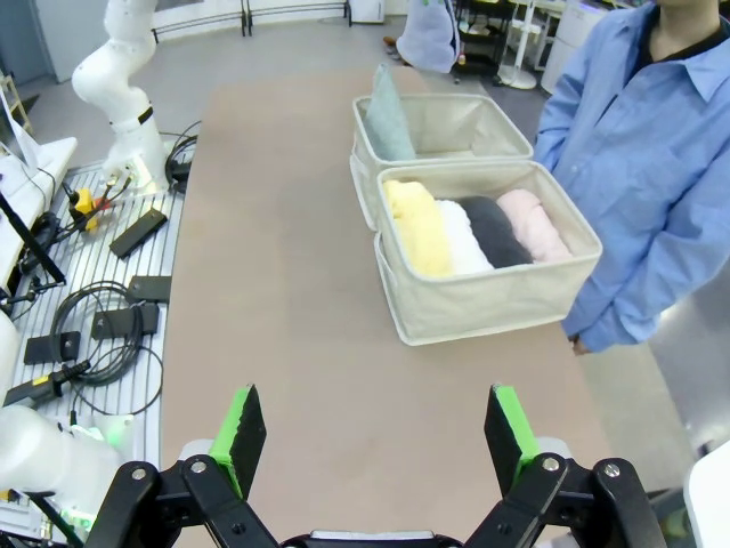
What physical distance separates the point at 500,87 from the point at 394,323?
9.743ft

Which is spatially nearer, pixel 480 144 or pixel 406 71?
pixel 480 144

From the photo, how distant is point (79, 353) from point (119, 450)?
0.775ft

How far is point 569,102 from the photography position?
0.767 m

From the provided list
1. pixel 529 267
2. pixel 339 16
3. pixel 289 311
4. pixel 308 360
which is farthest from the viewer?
pixel 339 16

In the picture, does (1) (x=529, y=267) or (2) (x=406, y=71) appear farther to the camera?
(2) (x=406, y=71)

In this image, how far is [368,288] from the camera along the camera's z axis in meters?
0.630

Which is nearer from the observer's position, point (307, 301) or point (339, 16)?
point (307, 301)

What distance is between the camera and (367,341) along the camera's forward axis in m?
0.575

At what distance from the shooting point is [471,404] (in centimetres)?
52.3

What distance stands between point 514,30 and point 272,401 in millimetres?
3497

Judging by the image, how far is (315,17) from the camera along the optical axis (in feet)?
12.429

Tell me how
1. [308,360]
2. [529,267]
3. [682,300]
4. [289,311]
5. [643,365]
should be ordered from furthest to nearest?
[682,300] > [643,365] > [289,311] > [308,360] > [529,267]

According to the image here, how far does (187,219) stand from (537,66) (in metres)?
3.487

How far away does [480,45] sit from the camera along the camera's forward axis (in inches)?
110.11

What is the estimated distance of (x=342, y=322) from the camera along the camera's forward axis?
592 millimetres

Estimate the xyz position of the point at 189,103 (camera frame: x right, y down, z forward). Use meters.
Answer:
(-1.299, -1.322, 2.656)

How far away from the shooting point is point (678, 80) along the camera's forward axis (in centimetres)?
44.8

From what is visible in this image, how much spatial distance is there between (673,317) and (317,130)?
1.969m

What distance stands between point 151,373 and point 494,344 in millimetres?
595

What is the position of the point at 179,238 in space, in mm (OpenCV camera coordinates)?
(-331, -81, 680)

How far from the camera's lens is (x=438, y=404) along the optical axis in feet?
1.715

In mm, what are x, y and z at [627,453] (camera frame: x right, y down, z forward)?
(1053, 686, 1340)
